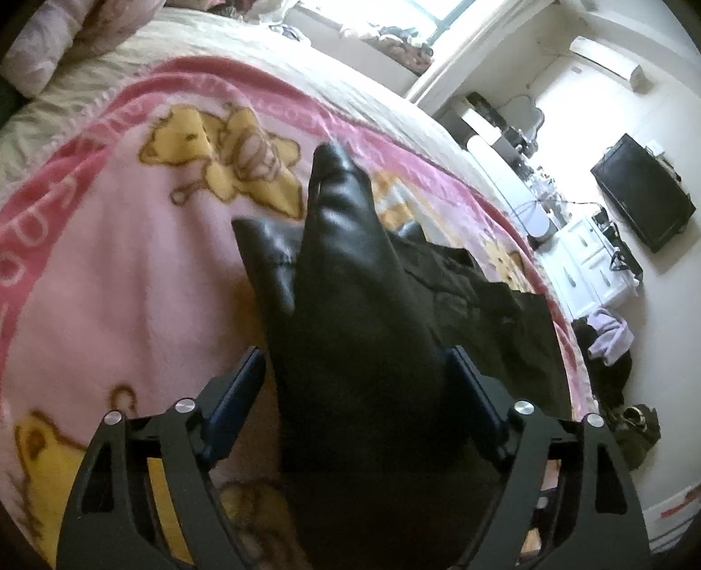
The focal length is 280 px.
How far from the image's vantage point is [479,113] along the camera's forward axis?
214.5cm

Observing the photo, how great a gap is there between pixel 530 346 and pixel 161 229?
402 mm

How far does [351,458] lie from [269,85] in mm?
544

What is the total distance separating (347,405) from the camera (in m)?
0.118

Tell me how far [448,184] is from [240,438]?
25.59 inches

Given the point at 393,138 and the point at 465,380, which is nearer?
the point at 465,380

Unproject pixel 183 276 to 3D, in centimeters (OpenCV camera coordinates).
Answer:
(-11.2, -0.6, 16.2)

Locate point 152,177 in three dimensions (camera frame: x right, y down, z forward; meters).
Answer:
(-0.176, -0.094, 0.186)

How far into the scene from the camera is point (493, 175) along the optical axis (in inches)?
68.80

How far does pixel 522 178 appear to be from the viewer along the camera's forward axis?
5.876 feet

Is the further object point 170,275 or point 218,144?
point 218,144

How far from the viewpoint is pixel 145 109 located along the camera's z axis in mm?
214

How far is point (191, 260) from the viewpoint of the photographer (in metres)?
0.171

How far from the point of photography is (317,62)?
2.750 feet

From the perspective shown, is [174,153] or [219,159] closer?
[174,153]

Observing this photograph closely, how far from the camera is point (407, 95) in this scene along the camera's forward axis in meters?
2.161

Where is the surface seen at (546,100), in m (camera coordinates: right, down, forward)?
(1.852, -1.734, 1.679)

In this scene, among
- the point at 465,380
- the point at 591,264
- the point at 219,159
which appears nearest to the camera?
the point at 465,380

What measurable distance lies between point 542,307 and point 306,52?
128.5 cm

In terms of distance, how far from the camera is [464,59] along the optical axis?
1.734 m

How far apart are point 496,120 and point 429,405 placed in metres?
2.998

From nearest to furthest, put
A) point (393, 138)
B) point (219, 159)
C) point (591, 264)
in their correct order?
point (219, 159) < point (393, 138) < point (591, 264)

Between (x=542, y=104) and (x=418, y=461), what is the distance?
2.994 metres
